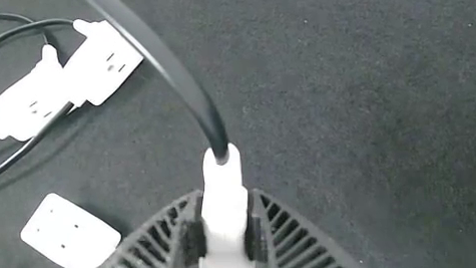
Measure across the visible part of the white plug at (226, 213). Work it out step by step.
Actual size ≈ 1.3 cm
Edge pixels: (201, 213), (248, 213)
Apparent size = 248 − 201 = 47 px
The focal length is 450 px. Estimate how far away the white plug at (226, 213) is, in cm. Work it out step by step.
Distance = focal length × actual size / apparent size = 450 × 1.3 / 47 = 12.4 cm
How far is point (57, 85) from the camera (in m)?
0.284
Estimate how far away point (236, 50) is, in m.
0.273
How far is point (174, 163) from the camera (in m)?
0.255
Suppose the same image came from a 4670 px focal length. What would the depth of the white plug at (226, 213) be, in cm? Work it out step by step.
Distance = focal length × actual size / apparent size = 4670 × 1.3 / 47 = 129.2 cm
